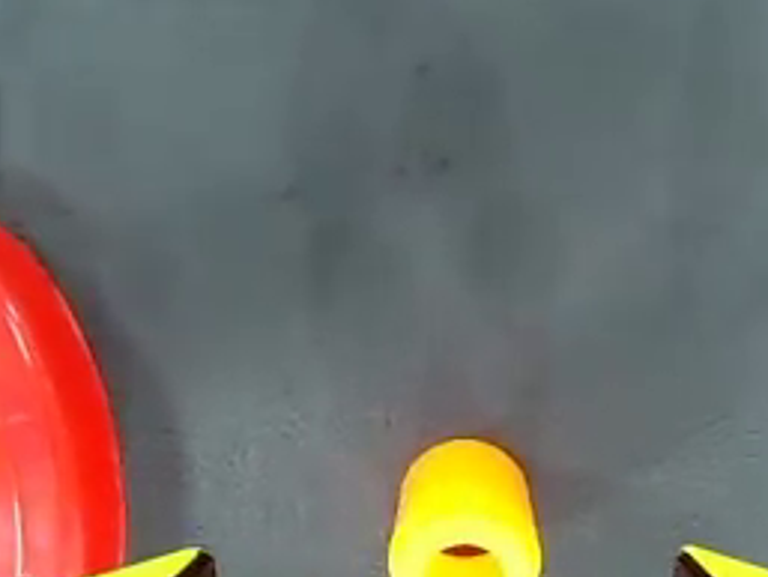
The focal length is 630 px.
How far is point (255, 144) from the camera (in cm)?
15.4
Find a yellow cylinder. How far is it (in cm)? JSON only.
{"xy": [464, 551], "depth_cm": 11.3}
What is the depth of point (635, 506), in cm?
15.6
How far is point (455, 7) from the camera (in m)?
0.153
